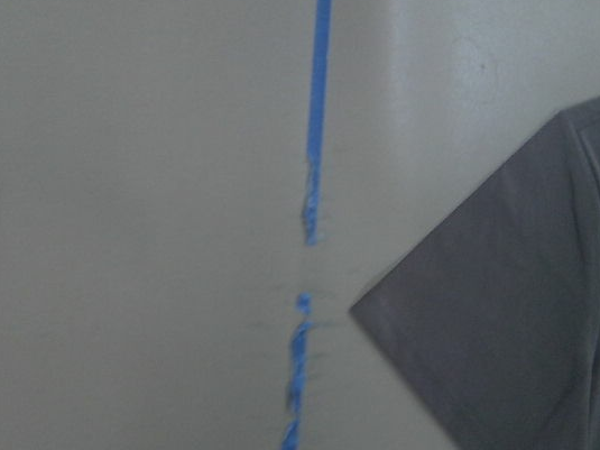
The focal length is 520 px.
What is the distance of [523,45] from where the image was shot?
392 mm

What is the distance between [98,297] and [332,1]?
250mm

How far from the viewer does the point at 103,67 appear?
12.81 inches

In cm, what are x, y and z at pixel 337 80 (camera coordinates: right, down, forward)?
(2.5, -9.8, 35.6)

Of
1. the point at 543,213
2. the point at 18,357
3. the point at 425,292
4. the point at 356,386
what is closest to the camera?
the point at 18,357

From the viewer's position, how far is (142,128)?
323 millimetres

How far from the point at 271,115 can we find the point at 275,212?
65mm

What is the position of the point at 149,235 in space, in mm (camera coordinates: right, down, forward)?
(-89, 6, 311)

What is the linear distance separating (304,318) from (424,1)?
0.244 m

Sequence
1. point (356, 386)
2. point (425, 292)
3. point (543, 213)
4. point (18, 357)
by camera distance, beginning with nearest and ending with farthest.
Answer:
point (18, 357)
point (356, 386)
point (425, 292)
point (543, 213)

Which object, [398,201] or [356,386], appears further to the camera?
[398,201]

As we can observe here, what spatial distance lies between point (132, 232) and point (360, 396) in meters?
0.169

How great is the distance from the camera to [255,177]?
0.331 metres

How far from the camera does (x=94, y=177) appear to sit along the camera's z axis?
31.1cm

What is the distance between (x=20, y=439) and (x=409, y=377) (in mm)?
224

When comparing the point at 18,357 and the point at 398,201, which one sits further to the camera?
the point at 398,201

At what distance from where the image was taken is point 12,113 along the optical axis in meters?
0.309

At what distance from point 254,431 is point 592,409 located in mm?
227

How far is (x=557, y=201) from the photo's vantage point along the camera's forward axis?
0.372 meters

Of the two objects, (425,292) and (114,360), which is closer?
(114,360)

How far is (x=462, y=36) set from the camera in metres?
0.383

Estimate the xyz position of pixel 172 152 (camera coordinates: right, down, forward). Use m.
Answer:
(-0.079, -0.045, 0.323)

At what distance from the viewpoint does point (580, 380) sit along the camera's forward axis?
0.347 metres
